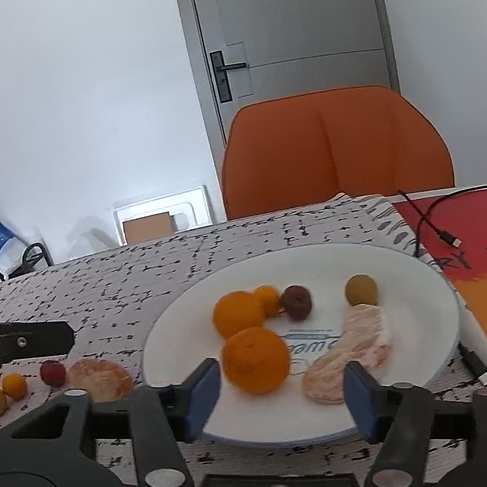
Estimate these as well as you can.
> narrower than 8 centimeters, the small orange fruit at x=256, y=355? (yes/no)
Yes.
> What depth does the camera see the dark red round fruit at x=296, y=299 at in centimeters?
Roughly 29.9 centimeters.
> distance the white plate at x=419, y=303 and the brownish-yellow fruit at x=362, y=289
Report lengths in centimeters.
Roughly 4.9 centimeters.
